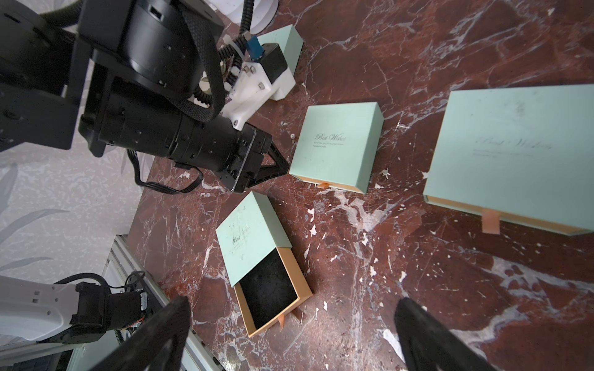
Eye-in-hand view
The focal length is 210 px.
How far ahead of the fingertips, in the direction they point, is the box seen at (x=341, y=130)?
Something like 18.2 centimetres.
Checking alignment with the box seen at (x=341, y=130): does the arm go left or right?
Going by the photo, right.
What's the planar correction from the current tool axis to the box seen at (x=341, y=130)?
Go 5.8 centimetres to the right and 3.4 centimetres up.
